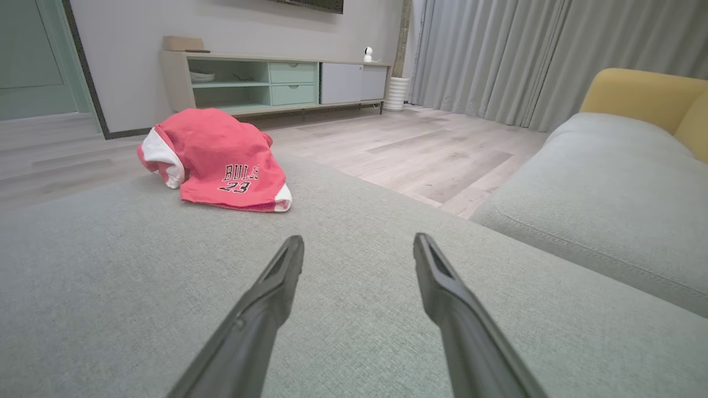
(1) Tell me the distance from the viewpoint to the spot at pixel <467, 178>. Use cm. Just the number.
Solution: 151.6
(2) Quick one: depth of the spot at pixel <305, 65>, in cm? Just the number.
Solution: 207.9
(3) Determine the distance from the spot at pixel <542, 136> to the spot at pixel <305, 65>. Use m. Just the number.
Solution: 2.393
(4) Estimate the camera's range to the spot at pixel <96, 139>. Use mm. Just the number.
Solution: 1697
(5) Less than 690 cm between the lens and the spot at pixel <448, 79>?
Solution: Yep
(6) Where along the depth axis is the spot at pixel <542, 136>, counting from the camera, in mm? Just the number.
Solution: 2708
